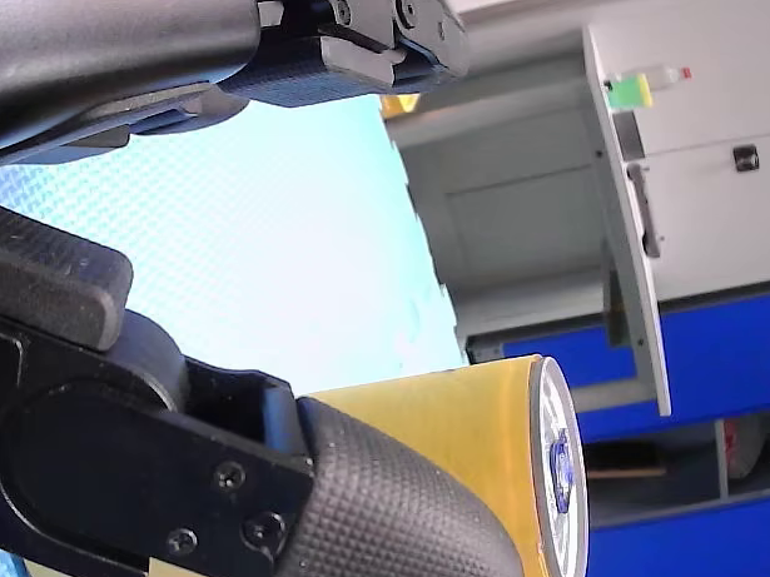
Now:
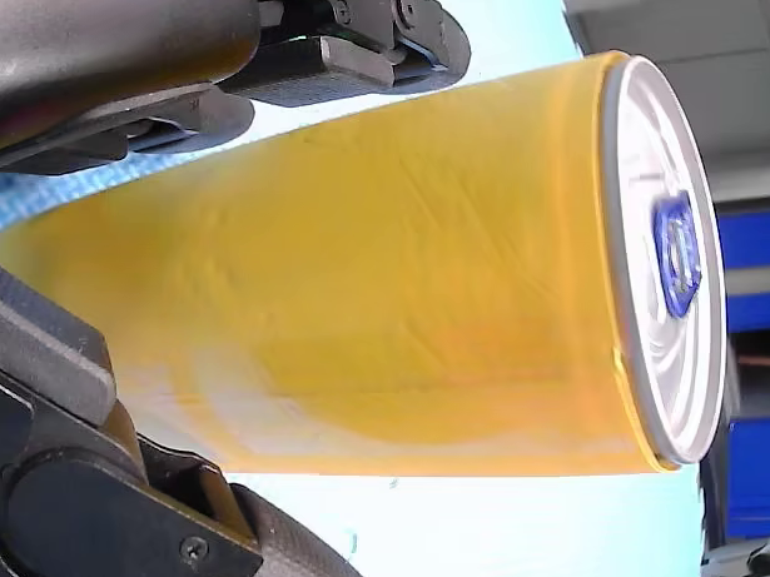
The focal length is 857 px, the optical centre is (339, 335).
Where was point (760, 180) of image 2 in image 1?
[582, 299]
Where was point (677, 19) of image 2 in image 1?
[499, 144]
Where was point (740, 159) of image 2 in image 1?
[562, 280]
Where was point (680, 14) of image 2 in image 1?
[502, 138]
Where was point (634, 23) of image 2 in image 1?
[453, 151]
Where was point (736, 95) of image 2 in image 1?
[559, 216]
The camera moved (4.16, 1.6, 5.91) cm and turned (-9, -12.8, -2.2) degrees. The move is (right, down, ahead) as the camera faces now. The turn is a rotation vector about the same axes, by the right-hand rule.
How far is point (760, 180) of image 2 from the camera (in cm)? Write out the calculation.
In image 1: (582, 299)
Lens distortion: too large to triangulate
Depth: about 242.7 cm
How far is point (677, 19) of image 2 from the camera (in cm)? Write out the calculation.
In image 1: (499, 144)
Lens distortion: too large to triangulate
Depth: about 223.8 cm
